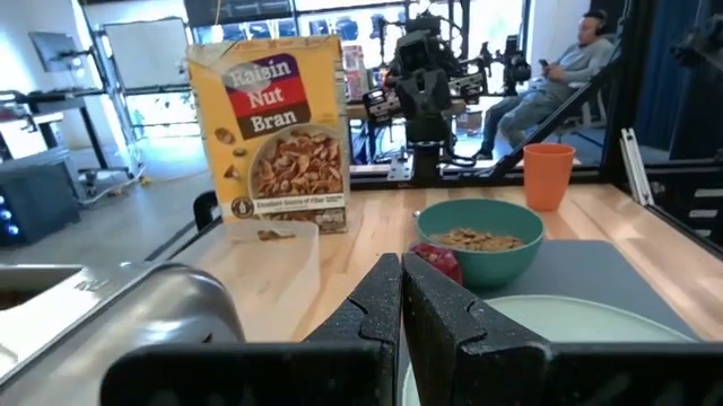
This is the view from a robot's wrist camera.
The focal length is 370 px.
Operator: Where along the depth axis is point (253, 184), counting from the camera? Report lengths in mm. No need to be exact.
Robot: It's roughly 583 mm from the lens.
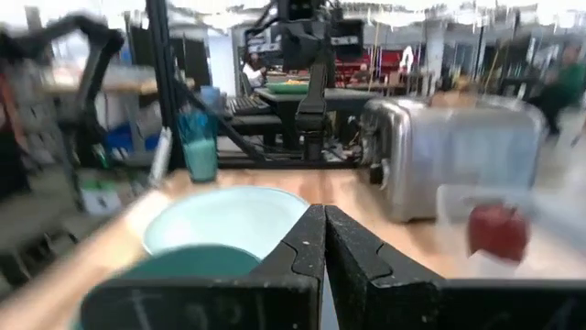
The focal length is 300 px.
Operator: Where along the depth axis is point (209, 132), counting from the camera? Report lengths in mm. No need to be exact.
Robot: It's roughly 693 mm from the lens.
